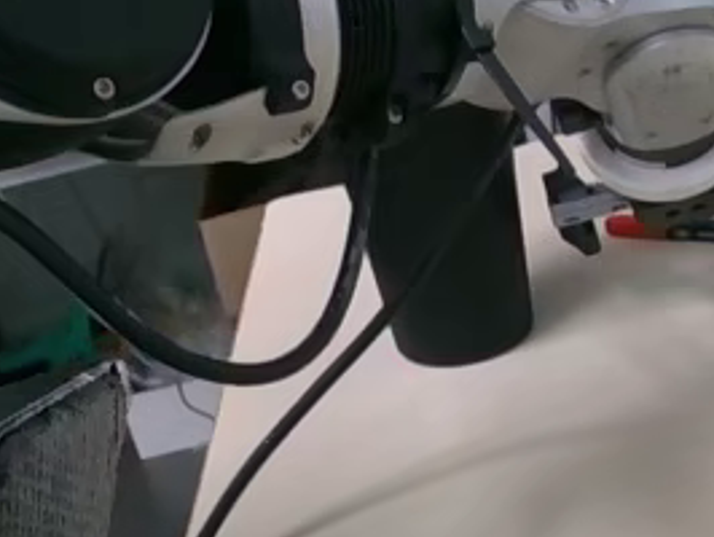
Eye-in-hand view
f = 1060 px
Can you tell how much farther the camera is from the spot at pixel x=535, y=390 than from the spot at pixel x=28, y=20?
20.8 centimeters

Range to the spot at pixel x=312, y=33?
26.9 centimeters

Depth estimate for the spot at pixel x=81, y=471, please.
8.8 centimeters

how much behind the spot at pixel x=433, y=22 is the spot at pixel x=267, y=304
30.0 centimeters

